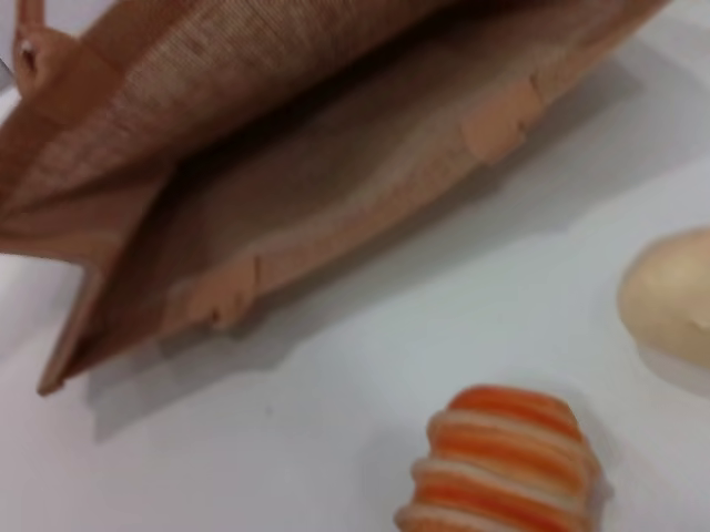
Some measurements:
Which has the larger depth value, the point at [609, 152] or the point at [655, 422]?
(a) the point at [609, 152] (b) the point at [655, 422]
(a) the point at [609, 152]
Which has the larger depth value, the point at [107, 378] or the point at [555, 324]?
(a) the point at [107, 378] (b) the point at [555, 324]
(a) the point at [107, 378]
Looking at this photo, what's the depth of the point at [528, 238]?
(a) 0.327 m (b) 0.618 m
(a) 0.327 m
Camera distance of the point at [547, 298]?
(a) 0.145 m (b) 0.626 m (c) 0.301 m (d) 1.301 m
(c) 0.301 m
